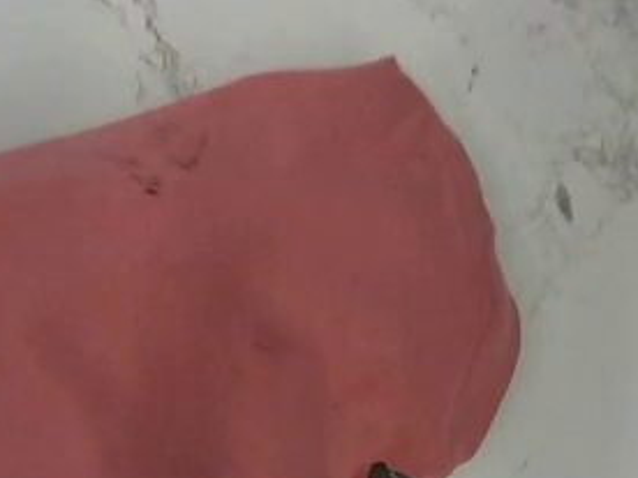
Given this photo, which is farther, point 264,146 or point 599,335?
point 599,335

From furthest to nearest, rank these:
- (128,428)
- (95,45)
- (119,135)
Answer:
1. (95,45)
2. (119,135)
3. (128,428)

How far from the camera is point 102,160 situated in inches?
10.55

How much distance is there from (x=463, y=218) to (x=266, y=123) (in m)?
0.073

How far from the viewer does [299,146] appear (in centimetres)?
28.0

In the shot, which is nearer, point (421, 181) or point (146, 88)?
point (421, 181)

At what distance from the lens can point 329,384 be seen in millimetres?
277

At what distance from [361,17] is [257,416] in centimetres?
15.9

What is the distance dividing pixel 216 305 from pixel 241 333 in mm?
11

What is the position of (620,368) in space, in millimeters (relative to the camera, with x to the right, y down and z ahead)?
(105, 47, 340)

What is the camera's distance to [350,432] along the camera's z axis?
0.282 metres

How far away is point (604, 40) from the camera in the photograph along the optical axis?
0.366 m

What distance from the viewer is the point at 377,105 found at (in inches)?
11.83

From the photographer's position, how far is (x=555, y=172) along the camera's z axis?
1.151 feet

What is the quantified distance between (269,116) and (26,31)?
10.6 cm

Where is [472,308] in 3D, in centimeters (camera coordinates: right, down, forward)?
(4.7, 2.3, 29.9)

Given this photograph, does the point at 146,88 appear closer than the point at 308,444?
No

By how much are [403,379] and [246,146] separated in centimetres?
8.6

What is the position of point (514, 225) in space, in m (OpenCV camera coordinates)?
(0.068, -0.004, 0.343)

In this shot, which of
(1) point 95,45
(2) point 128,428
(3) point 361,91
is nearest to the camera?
(2) point 128,428

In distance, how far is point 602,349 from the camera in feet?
1.115

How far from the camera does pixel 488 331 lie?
0.302 m

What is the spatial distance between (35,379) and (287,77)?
12.0cm
